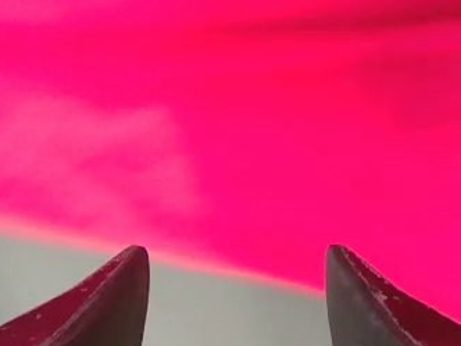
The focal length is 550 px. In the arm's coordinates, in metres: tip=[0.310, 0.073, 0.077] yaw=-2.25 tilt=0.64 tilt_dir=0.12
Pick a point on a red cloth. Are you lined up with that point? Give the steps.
Red cloth: pixel (229, 56)
Where the gripper would land if lowered vertically: (317, 173)
Offset right in the image ≈ -0.035 m
Offset up in the image ≈ 0.039 m
Image right, in the arm's axes = (cos(yaw), sin(yaw)) = (cos(-2.25), sin(-2.25)) = (-0.628, -0.778)
Image up, in the arm's axes = (-sin(yaw), cos(yaw)) = (0.778, -0.628)
Move = offset right × image right + offset up × image up = -0.035 × (-0.628, -0.778) + 0.039 × (0.778, -0.628) = (0.052, 0.003) m
Target = tip + move = (0.310, 0.073) + (0.052, 0.003) = (0.362, 0.076) m
Length of the move = √(0.052² + 0.003²) = 0.052 m
Lined up (within 0.02 m)? 0.052 ≥ 0.02, so no
